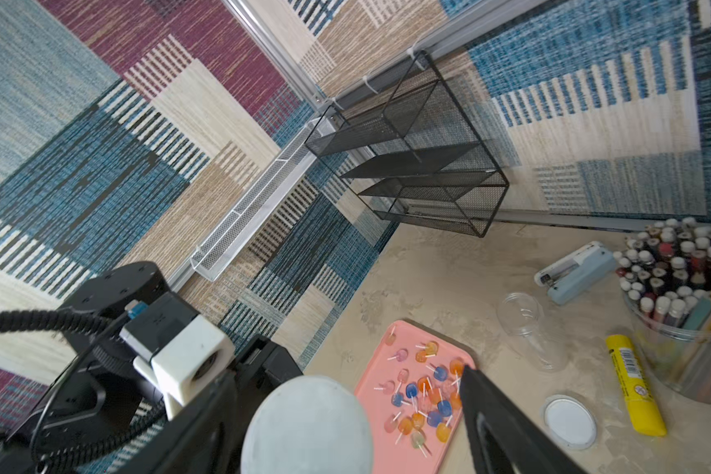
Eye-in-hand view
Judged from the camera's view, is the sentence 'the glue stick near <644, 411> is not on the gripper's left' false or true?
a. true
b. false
a
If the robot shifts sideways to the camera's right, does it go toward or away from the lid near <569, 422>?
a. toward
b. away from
a
